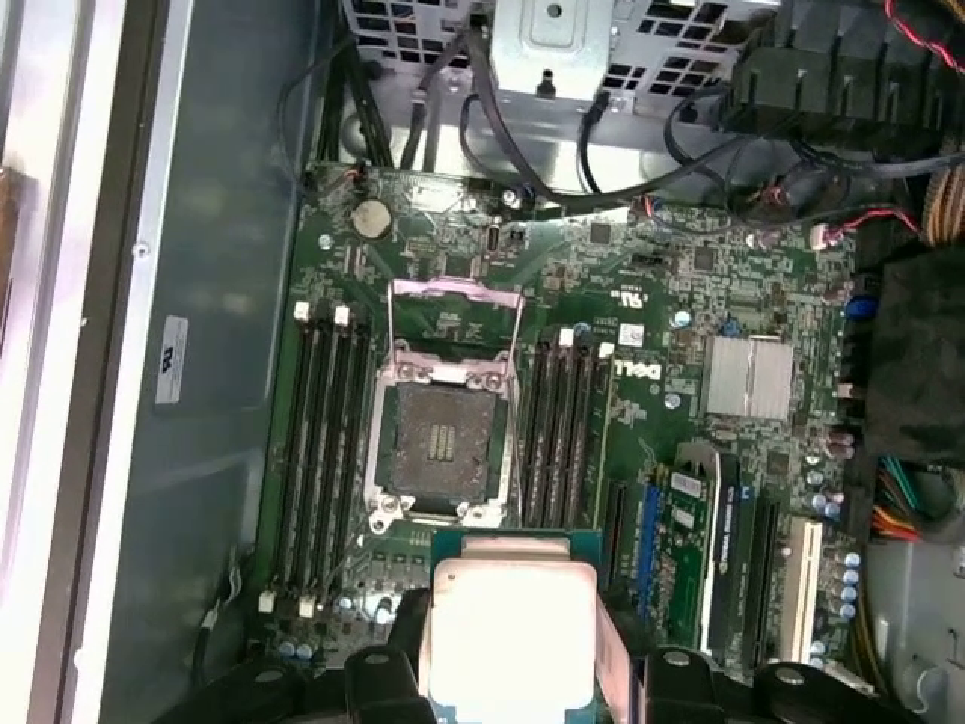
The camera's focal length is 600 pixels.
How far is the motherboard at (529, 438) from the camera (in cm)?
32.5
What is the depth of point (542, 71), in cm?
24.4
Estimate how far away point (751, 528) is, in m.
0.32
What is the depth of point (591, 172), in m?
0.34
